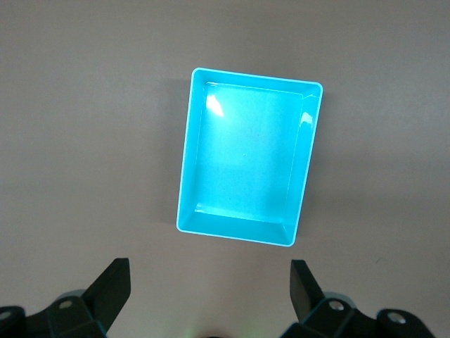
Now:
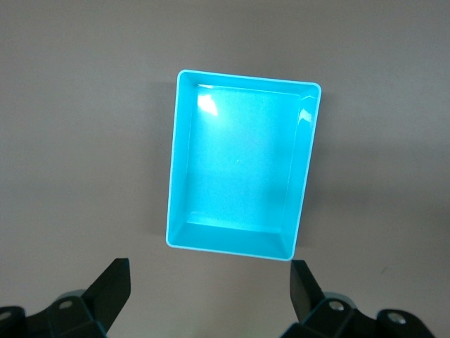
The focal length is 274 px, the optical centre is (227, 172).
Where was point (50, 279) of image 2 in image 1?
[65, 262]
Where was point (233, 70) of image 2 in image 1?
[242, 69]
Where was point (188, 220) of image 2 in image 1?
[196, 209]
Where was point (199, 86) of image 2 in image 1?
[209, 84]
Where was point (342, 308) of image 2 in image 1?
on the gripper
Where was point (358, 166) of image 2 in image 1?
[356, 161]
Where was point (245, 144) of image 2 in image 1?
[250, 138]
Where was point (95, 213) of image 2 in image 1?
[109, 200]
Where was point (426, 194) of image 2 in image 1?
[419, 189]
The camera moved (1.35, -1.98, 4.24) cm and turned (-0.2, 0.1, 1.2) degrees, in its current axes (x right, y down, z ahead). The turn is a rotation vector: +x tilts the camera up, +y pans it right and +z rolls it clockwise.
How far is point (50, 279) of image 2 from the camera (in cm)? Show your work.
Same point in image 1: (65, 262)
Lens distortion: small
With the camera's turn undone = (65, 262) rotated by (0.2, -0.1, -1.2) degrees = (66, 264)
Disparity in x = 66 - 50 = 16 px
Pixels from centre = 66 - 227 = -161 px
Depth = (focal length · move right - pixels from centre · move ahead) / disparity = (274 · 1.35 - (-161) · 4.24) / 16 = (369.9 - (-682.64)) / 16 = 1052.54 / 16 = 65.8 cm
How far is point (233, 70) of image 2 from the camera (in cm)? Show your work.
Same point in image 1: (242, 69)
Lens distortion: small
With the camera's turn undone = (242, 69) rotated by (0.2, -0.1, -1.2) degrees = (239, 68)
Disparity in x = 239 - 233 = 6 px, too small to triangulate
Depth by eye ≈ 54.4 cm
